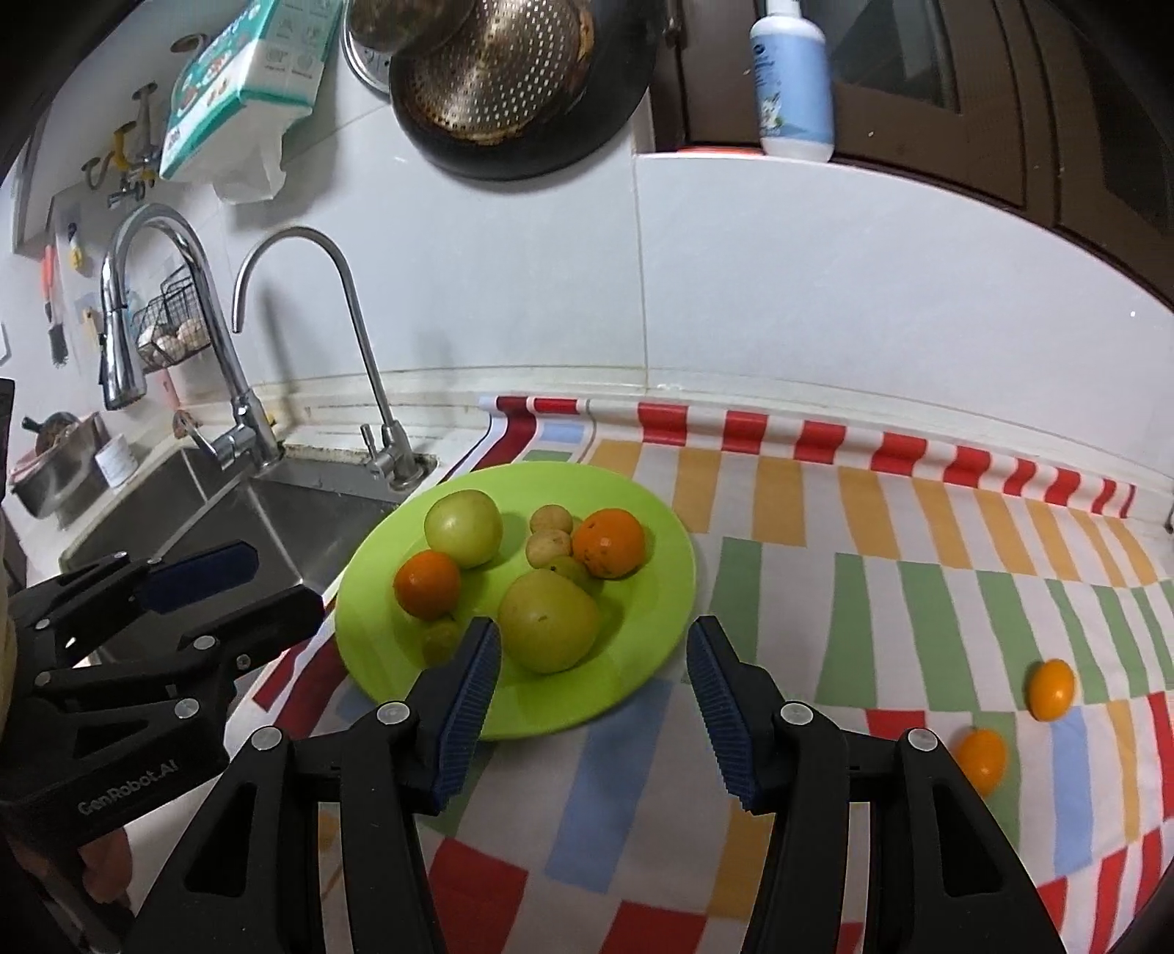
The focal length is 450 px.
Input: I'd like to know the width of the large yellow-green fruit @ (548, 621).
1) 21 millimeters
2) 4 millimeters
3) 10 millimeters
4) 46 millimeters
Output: 4
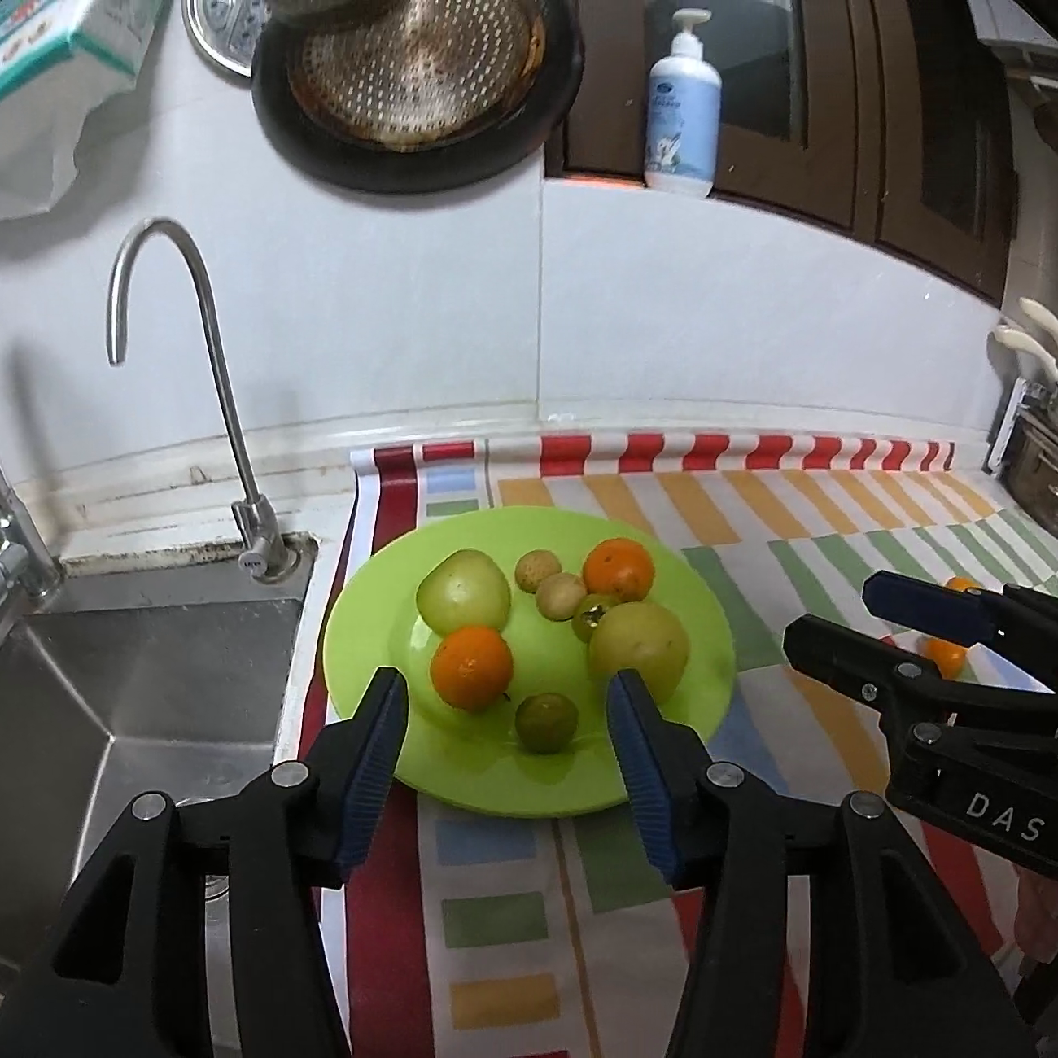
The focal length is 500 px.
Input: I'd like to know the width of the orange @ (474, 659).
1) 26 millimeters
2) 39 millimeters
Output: 2
